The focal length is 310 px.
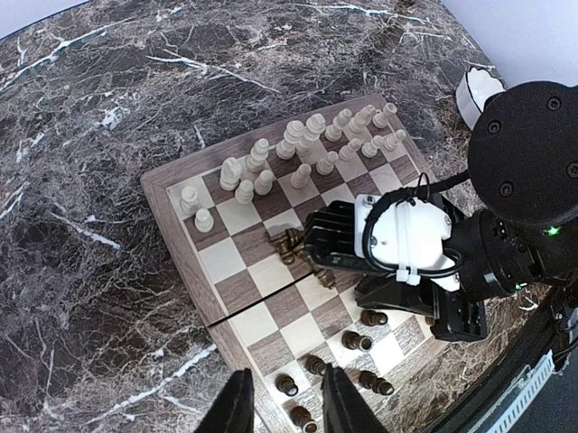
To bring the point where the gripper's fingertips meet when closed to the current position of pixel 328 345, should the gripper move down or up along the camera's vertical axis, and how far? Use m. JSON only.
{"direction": "down", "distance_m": 0.056}

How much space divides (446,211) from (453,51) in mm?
459

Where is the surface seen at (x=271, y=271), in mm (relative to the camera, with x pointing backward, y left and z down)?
(-258, 8, 45)

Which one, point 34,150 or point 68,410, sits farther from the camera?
point 34,150

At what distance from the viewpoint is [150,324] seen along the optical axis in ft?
0.809

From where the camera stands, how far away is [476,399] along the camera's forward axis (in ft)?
0.958

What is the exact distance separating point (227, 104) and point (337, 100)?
134 mm

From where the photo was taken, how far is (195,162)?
27.0 cm

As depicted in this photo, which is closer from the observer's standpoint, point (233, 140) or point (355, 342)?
point (355, 342)

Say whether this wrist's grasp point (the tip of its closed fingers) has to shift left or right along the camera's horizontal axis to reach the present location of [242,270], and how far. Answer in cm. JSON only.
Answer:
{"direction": "left", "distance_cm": 3.4}

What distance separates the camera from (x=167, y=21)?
0.339 metres

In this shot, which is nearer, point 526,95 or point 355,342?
point 526,95

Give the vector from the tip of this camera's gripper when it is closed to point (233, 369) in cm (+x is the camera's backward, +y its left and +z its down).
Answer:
(-13.6, 4.1, 6.8)

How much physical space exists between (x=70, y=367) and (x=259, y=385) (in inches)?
6.91

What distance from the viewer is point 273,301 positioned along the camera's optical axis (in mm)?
251

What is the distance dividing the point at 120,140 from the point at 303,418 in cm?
31.1

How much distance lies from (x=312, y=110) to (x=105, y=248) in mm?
250

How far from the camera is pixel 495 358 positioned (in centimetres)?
31.3

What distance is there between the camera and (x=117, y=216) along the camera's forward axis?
0.264 meters

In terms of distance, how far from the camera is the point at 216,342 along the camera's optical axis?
232 millimetres

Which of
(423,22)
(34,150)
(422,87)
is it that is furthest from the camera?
(423,22)

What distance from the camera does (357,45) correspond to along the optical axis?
15.64 inches

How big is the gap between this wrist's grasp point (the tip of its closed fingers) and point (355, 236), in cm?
8.6

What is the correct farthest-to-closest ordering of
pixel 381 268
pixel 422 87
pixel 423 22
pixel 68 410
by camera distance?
1. pixel 423 22
2. pixel 422 87
3. pixel 68 410
4. pixel 381 268

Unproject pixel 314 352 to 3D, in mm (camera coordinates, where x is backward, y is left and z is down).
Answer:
(-247, -29, 115)

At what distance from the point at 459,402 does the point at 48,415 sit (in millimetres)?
448

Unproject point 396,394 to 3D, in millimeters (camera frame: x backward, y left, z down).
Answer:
(-275, -122, 187)
